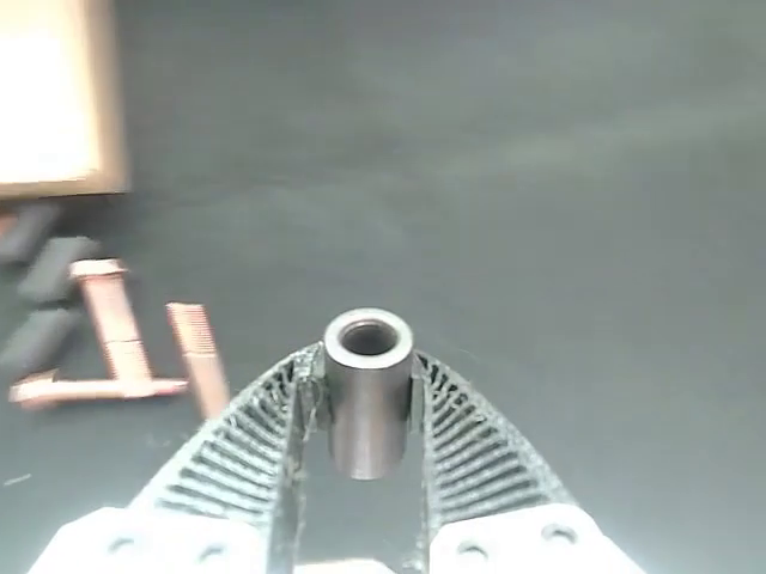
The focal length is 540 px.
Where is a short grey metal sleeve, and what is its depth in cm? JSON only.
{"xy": [369, 413], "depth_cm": 12.2}
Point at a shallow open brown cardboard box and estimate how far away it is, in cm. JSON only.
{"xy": [54, 97], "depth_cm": 29.8}
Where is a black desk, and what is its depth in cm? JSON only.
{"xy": [563, 179], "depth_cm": 32.7}
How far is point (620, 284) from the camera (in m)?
0.321
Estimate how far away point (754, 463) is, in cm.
31.2
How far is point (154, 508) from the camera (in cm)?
8.3
